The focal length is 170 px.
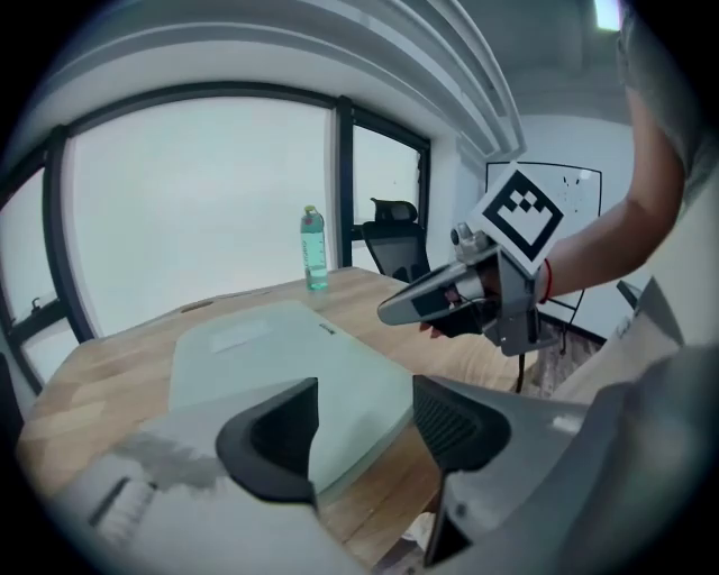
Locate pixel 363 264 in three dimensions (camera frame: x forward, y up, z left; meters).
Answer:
(1.216, 0.194, 0.004)

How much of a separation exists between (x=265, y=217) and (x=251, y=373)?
2.860ft

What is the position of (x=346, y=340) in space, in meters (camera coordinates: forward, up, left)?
(0.229, -0.069, 0.024)

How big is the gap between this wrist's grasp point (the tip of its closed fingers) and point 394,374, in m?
0.08

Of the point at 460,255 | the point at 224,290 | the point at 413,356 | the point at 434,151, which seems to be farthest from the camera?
the point at 434,151

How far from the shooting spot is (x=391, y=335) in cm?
33.4

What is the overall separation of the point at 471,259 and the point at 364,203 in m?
1.14

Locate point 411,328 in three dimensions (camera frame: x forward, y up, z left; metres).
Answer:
(0.352, -0.081, -0.103)

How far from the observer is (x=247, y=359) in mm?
181

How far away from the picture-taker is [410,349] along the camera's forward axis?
292mm

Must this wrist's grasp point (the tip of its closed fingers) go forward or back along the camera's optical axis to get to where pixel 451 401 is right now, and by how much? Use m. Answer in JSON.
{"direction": "back", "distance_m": 0.053}

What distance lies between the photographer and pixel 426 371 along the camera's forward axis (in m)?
0.24

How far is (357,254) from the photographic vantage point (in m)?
1.16

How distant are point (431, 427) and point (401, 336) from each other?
0.27 metres

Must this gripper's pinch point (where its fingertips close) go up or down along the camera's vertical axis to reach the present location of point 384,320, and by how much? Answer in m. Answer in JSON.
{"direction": "up", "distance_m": 0.023}

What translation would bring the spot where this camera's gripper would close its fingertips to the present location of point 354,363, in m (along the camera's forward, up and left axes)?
(0.079, -0.031, 0.019)

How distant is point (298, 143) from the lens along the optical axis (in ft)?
2.39

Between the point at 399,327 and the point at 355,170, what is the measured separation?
107.2cm

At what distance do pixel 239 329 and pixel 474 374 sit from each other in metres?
0.39

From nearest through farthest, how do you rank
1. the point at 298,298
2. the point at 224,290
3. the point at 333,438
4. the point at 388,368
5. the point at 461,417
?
the point at 461,417
the point at 333,438
the point at 388,368
the point at 298,298
the point at 224,290

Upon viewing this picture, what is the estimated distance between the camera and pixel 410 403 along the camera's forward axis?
138 mm

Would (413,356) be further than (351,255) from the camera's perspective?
No

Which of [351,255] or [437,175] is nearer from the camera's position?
[351,255]

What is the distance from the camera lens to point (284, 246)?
2.915 feet

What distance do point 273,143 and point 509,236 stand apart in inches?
43.09

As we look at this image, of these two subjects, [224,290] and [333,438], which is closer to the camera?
[333,438]

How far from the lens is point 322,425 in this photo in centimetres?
12.2
